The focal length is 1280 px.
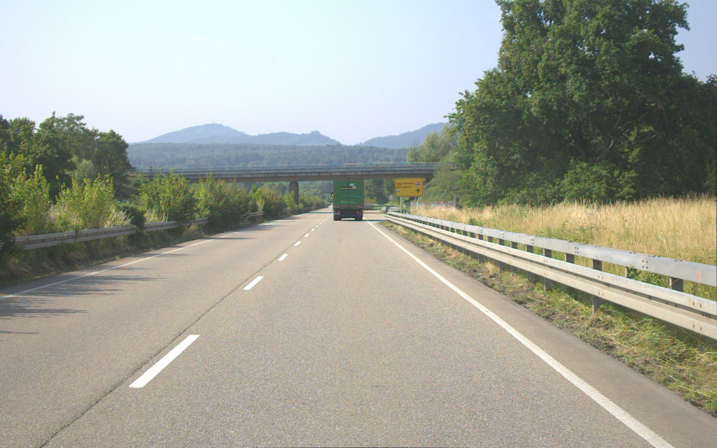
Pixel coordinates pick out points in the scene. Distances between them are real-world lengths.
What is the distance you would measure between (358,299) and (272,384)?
31.8ft

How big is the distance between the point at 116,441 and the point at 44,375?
335 cm

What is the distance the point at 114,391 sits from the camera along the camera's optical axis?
1050 cm

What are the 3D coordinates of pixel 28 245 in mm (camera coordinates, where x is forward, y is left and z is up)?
(26059, 6682, -516)

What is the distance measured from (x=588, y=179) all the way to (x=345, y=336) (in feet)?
217

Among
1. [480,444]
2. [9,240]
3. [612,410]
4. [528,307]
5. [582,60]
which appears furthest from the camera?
[582,60]

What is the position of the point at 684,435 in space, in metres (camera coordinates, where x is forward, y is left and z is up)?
(8.55, -2.20, -1.44)

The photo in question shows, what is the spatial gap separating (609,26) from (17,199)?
58.9 m

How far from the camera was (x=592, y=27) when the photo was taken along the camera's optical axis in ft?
261

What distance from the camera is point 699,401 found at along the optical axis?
1013 centimetres

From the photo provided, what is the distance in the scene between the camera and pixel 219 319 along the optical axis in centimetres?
1709

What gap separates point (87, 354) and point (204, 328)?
2.83 m

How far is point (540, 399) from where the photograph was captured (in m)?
10.1

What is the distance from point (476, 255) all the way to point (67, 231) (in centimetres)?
1084

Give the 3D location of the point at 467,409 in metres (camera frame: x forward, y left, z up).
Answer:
(9.67, -0.84, -1.43)

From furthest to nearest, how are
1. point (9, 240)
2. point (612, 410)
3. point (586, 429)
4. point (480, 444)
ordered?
1. point (9, 240)
2. point (612, 410)
3. point (586, 429)
4. point (480, 444)

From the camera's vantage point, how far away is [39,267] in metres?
28.9

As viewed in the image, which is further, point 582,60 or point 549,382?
point 582,60

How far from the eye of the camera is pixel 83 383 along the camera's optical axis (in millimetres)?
10932

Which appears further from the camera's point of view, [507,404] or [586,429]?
[507,404]

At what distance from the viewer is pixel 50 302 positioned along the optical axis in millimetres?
19698

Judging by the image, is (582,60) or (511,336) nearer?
(511,336)

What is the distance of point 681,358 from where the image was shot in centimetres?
1260
